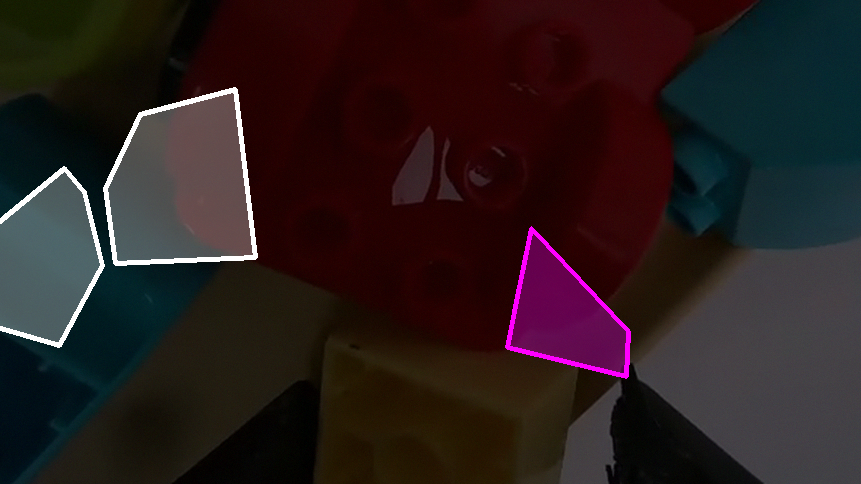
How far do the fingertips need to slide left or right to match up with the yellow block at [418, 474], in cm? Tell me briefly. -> About 0.6 cm to the left, I think.
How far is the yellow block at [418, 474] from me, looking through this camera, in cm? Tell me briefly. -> Maybe 7.3 cm.
